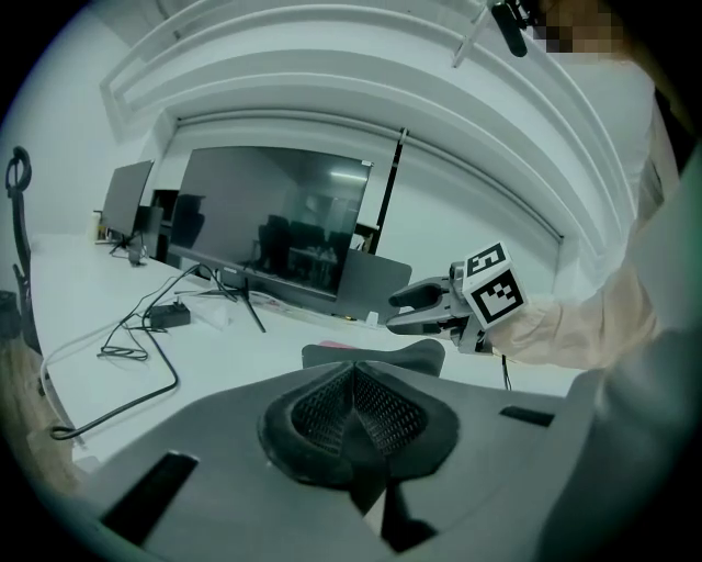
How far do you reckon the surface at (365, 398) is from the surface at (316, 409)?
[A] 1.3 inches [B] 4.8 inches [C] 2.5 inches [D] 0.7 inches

A

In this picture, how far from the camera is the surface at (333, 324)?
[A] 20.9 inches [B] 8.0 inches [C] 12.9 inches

A

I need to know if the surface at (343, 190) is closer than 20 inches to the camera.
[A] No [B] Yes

B

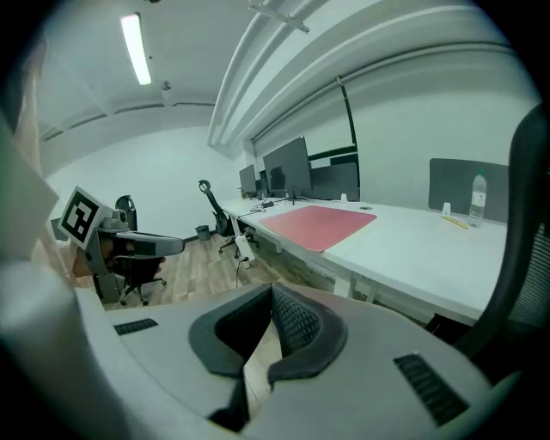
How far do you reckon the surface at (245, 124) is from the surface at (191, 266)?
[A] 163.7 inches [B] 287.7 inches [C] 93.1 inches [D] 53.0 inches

C

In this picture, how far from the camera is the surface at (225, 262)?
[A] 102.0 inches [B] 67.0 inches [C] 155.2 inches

B

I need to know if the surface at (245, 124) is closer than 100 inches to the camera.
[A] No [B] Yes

B

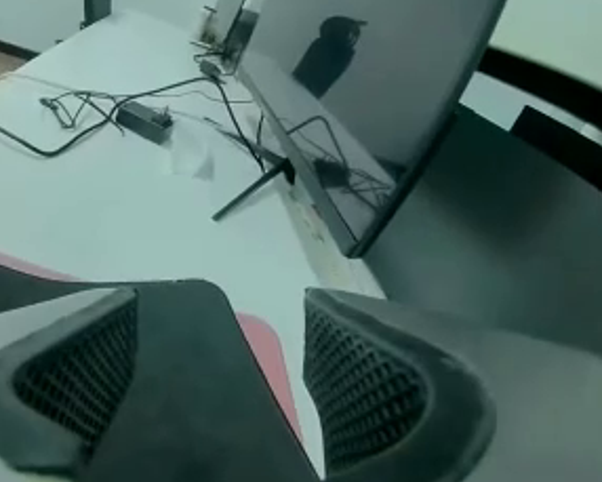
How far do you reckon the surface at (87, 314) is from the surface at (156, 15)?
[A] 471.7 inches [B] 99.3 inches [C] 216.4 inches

B

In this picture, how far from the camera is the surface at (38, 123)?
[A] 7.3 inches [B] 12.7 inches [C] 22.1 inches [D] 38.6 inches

B

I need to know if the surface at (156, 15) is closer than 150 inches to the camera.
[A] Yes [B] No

A

